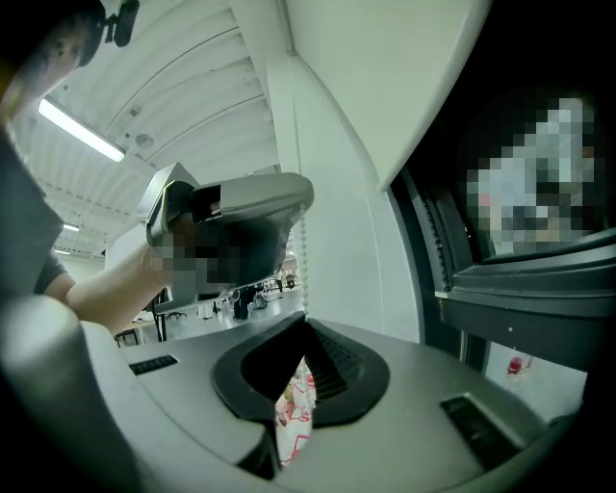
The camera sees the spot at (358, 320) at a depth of 26.5 cm.
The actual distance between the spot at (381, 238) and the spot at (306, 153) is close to 28.7 cm.
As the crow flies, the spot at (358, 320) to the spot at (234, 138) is 201.2 cm.
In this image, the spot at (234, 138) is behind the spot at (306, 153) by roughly 102.0 cm.
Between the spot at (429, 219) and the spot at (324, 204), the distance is 22.2 cm.
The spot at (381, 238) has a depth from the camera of 29.5 cm.
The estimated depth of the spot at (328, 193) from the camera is 32.4 cm.
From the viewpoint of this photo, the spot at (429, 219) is 23.0 cm away.
